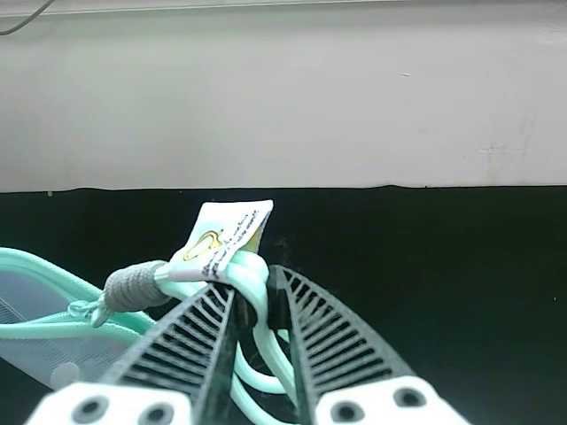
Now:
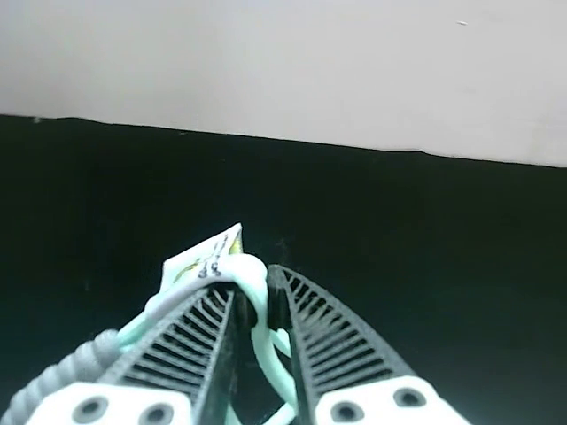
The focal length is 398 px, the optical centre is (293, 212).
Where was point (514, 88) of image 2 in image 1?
[463, 122]
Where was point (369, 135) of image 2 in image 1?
[347, 175]
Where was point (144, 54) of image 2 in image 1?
[143, 126]
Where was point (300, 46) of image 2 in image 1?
[276, 106]
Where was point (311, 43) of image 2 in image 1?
[285, 103]
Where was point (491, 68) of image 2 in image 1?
[440, 108]
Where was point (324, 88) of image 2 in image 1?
[301, 139]
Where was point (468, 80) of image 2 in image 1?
[422, 119]
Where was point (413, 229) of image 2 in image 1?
[394, 254]
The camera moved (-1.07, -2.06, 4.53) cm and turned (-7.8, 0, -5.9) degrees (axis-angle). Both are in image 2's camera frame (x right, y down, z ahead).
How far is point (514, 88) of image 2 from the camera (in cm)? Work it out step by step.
Same point in image 1: (463, 122)
Lens distortion: small
Without the rotation = (463, 122) rotated by (7.8, 0, 5.9) degrees = (481, 82)
Shift in x = 481 - 514 = -33 px
Pixels from centre = 481 - 293 = 188 px
Depth = (focal length * move right - pixels from centre * move ahead) / shift = (398 * (-1.07) - 188 * 4.53) / (-33) = (-425.86 - 851.64) / (-33) = -1277.5 / (-33) = 38.7 cm
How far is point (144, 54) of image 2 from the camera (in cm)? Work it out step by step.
Same point in image 1: (143, 126)
Lens distortion: small
Without the rotation = (143, 126) rotated by (7.8, 0, 5.9) degrees = (149, 51)
Shift in x = 149 - 144 = 5 px, too small to triangulate
Estimated depth: about 41.5 cm
